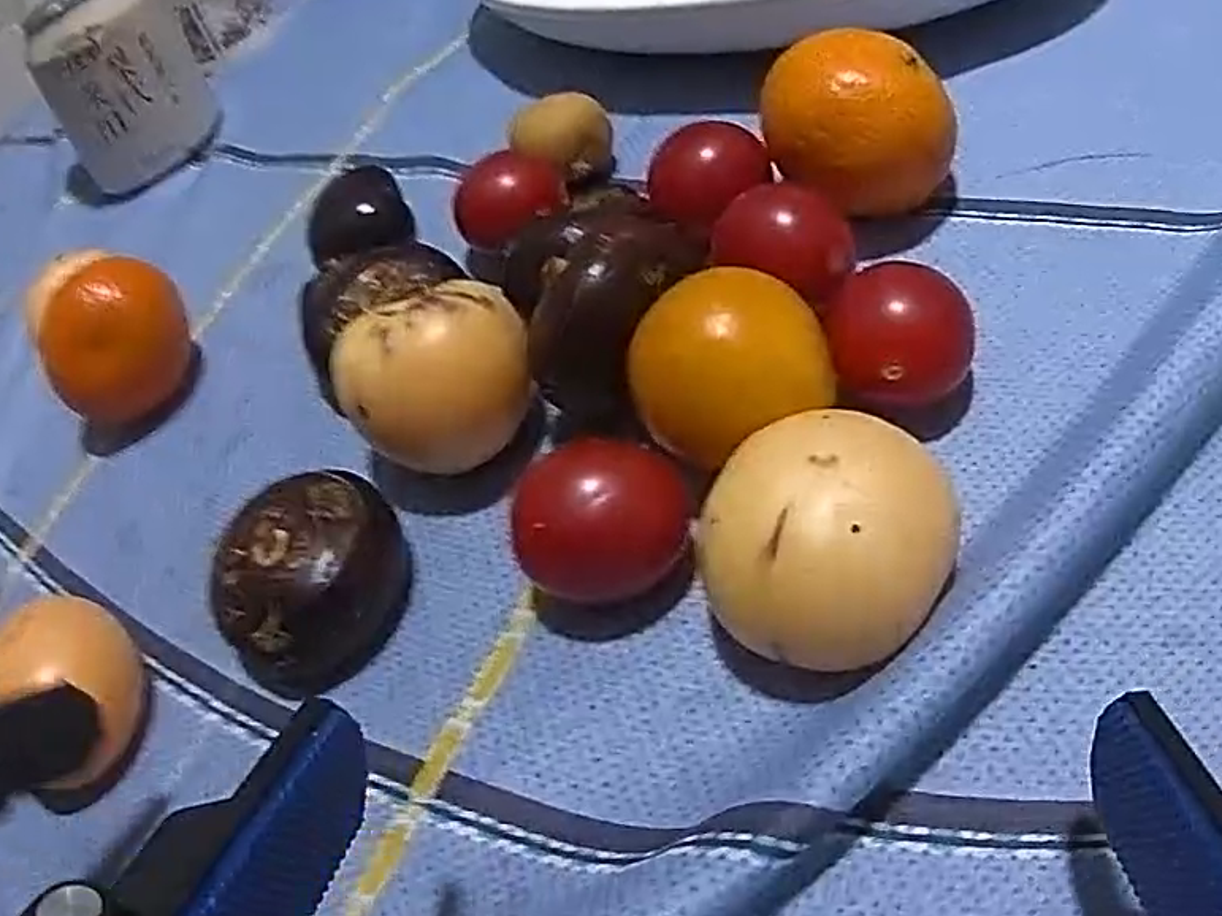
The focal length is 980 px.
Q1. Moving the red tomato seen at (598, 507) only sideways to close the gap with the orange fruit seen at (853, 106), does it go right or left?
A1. Right

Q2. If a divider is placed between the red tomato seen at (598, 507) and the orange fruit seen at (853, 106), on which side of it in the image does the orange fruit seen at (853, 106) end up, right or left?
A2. Right

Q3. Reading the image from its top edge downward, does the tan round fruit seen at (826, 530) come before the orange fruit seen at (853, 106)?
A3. No

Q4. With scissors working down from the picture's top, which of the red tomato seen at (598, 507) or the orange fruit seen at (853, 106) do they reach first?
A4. The orange fruit

